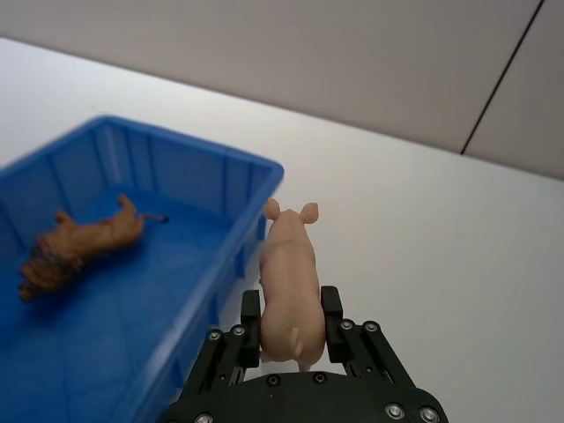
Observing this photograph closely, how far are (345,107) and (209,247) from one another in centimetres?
32.0

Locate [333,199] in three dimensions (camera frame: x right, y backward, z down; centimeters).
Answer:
(5.8, -38.1, -1.3)

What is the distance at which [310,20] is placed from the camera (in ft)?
1.493

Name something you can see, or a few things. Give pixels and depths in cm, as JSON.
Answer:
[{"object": "pink doll", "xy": [290, 259], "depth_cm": 16.8}]

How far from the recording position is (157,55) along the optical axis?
0.552m

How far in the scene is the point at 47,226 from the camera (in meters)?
0.275

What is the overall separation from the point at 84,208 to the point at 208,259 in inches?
4.90

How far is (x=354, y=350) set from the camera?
0.134m

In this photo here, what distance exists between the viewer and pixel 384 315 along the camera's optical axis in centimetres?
27.7

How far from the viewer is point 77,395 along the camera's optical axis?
203 millimetres

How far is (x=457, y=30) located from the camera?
0.412m

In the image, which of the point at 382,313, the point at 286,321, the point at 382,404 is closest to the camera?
the point at 382,404

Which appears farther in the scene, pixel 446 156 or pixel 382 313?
pixel 446 156

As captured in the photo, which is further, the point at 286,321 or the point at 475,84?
the point at 475,84

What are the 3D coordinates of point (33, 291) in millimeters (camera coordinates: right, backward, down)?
(-166, -231, 53)

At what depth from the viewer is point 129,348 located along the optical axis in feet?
0.749

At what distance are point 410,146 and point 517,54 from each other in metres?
0.157

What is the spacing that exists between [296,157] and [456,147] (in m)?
0.241
